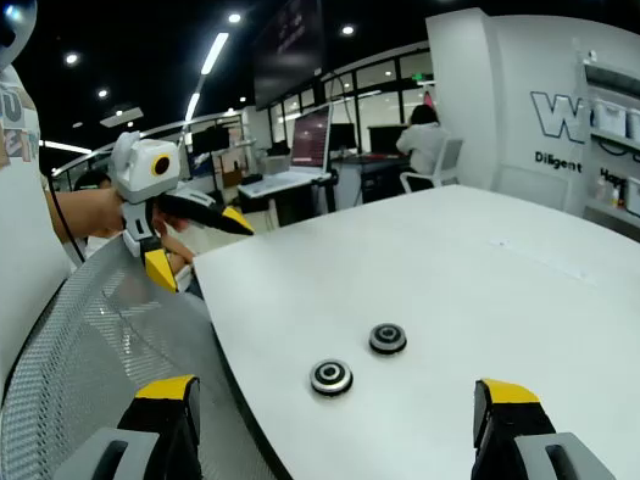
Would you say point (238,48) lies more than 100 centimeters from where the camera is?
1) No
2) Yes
2) Yes

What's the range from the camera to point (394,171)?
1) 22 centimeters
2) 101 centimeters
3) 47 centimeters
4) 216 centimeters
4) 216 centimeters

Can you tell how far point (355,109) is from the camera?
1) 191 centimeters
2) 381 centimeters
2) 381 centimeters

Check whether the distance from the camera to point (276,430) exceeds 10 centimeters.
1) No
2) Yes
2) Yes

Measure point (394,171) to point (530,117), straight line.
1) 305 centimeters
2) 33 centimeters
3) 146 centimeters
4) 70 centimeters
3) 146 centimeters

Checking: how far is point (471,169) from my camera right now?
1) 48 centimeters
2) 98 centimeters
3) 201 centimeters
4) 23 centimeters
3) 201 centimeters

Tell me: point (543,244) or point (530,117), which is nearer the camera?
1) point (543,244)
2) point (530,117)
1) point (543,244)

